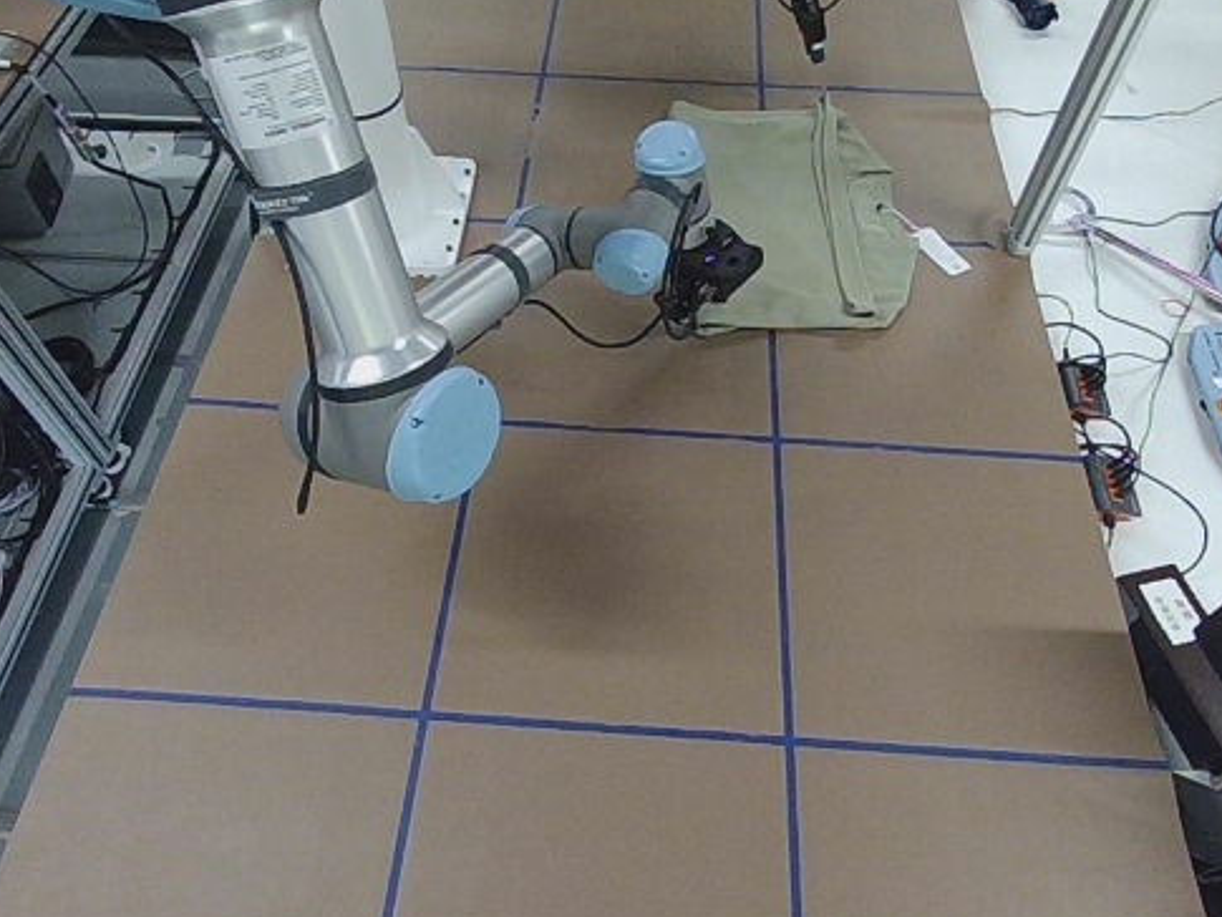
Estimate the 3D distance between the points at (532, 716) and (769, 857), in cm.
28.5
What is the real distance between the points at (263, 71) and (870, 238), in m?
1.06
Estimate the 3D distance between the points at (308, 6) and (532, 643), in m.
0.69
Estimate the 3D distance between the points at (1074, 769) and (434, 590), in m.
0.73
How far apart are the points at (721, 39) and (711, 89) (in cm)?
16.5
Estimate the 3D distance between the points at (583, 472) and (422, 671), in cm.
32.4
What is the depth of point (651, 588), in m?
1.11
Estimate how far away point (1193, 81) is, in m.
1.88
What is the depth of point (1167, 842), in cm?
94.7
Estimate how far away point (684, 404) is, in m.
1.27
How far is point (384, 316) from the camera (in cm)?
72.6
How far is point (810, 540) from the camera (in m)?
1.15
